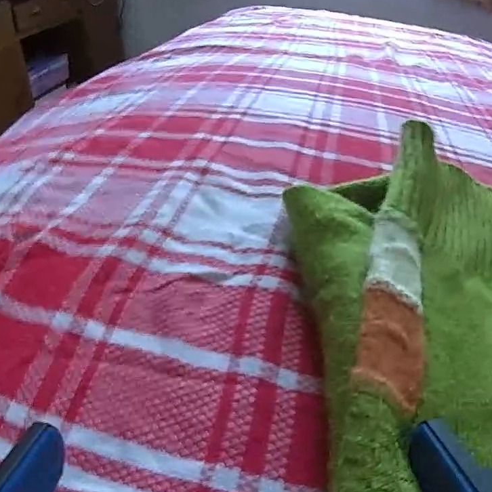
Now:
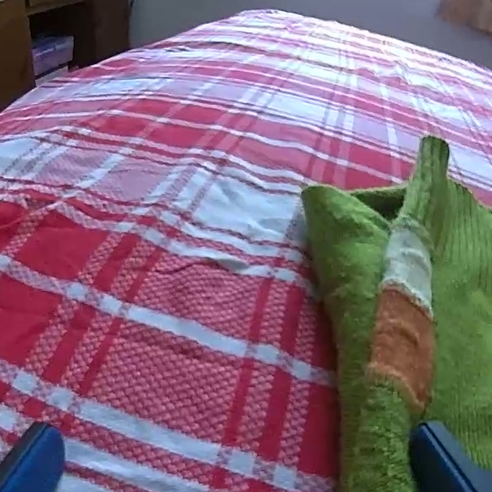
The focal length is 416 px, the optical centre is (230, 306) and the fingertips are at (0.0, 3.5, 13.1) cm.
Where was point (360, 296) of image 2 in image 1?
[346, 297]
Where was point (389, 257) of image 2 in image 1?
[372, 254]
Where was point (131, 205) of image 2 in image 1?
[112, 228]
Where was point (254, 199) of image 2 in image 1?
[237, 206]
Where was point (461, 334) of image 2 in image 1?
[456, 326]
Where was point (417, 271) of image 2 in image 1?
[403, 266]
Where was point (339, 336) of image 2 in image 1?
[325, 341]
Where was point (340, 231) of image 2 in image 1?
[323, 231]
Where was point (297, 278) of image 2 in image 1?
[281, 283]
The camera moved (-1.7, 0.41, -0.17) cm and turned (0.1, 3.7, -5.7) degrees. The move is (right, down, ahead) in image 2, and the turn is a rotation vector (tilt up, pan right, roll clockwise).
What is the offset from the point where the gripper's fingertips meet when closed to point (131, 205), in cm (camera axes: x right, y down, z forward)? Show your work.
Match in image 1: (112, 228)
Lens distortion: small
Without the rotation = (112, 228) rotated by (-0.1, -3.7, 5.7) degrees = (91, 214)
Parallax in x = 91 - 131 = -40 px
Pixels from centre = 91 - 230 = -139 px
Depth = (focal length * move right - pixels from centre * move ahead) / parallax = (416 * (-1.7) - (-139) * (-0.17)) / (-40) = (-707.2 - 23.63) / (-40) = -730.83 / (-40) = 18.3 cm
Right of the camera: about -4.5 cm
Down from the camera: about -4.6 cm
From the fingertips = (right, down, depth) - fingertips = (-4.5, -4.6, 18.3) - (0.0, 3.5, 13.1) = (-4.5, -8.1, 5.2) cm
Would closing now pinch that exact spot? no
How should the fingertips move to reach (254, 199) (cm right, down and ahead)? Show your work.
Match in image 1: (237, 206)
Lens distortion: small
Without the rotation = (237, 206) rotated by (-0.1, -3.7, 5.7) degrees = (220, 207)
Parallax in x = 220 - 254 = -34 px
Pixels from centre = 220 - 230 = -10 px
Depth = (focal length * move right - pixels from centre * move ahead) / parallax = (416 * (-1.7) - (-10) * (-0.17)) / (-34) = (-707.2 - 1.7) / (-34) = -708.9 / (-34) = 20.8 cm
Right of the camera = (x - centre x) * depth / focal length = (254 - 230) * 20.8 / 416 = 1.2 cm
Down from the camera = (y - centre y) * depth / focal length = (199 - 306) * 20.8 / 416 = -5.3 cm
From the fingertips = (right, down, depth) - fingertips = (1.2, -5.3, 20.8) - (0.0, 3.5, 13.1) = (1.2, -8.8, 7.7) cm
Would closing now pinch that exact spot? no
